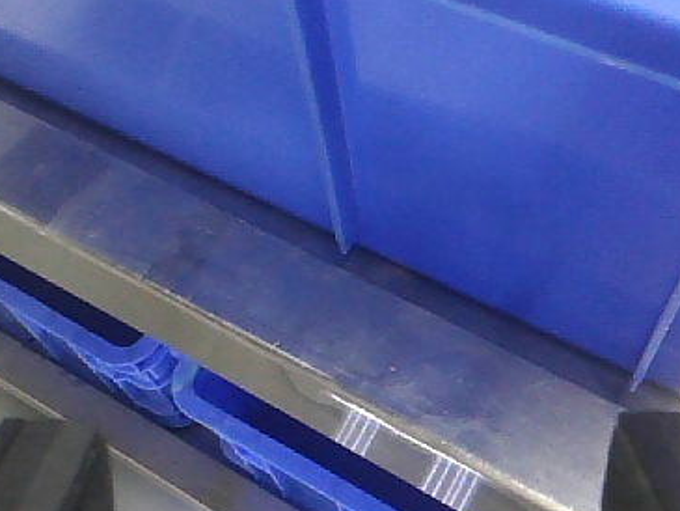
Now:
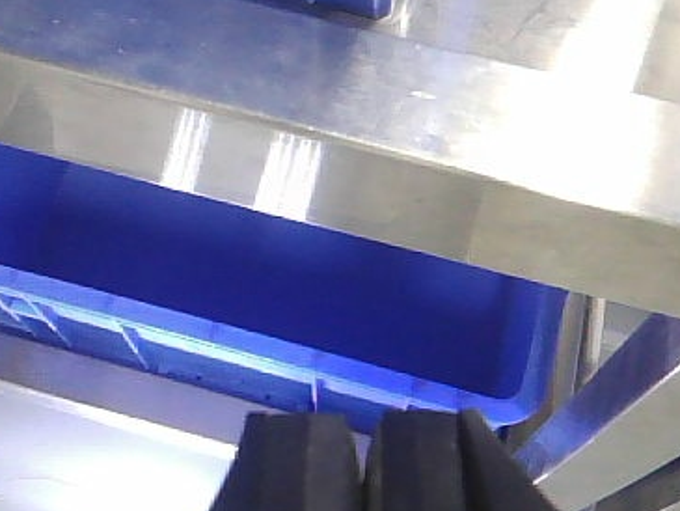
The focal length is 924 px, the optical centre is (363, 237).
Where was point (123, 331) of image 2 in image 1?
[341, 507]
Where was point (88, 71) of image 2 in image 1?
[413, 427]
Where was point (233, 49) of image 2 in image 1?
[550, 431]
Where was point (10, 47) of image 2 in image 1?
[349, 387]
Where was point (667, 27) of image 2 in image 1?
out of view
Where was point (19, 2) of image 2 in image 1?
[363, 343]
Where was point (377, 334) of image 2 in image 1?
out of view
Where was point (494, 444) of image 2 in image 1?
on the gripper
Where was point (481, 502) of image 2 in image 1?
on the gripper
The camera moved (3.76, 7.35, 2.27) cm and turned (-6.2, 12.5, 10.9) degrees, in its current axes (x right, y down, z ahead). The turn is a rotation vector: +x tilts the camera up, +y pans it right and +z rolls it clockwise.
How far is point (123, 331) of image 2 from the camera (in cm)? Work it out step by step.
Match in image 1: (341, 507)
Lens distortion: small
With the camera's turn undone = (341, 507) rotated by (6.2, -12.5, -10.9) degrees = (182, 425)
Disparity in y = 425 - 331 = 94 px
Pixels from centre = 425 - 237 = 188 px
Depth = (focal length * move down - pixels from centre * move ahead) / disparity = (924 * 7.35 - 188 * 2.27) / 94 = (6791.4 - 426.76) / 94 = 6364.64 / 94 = 67.7 cm
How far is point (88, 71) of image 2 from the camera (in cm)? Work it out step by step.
Match in image 1: (413, 427)
Lens distortion: small
With the camera's turn undone = (413, 427) rotated by (6.2, -12.5, -10.9) degrees = (237, 332)
Disparity in y = 332 - 71 = 261 px
Pixels from centre = 332 - 237 = 95 px
Depth = (focal length * move down - pixels from centre * move ahead) / disparity = (924 * 7.35 - 95 * 2.27) / 261 = (6791.4 - 215.65) / 261 = 6575.75 / 261 = 25.2 cm
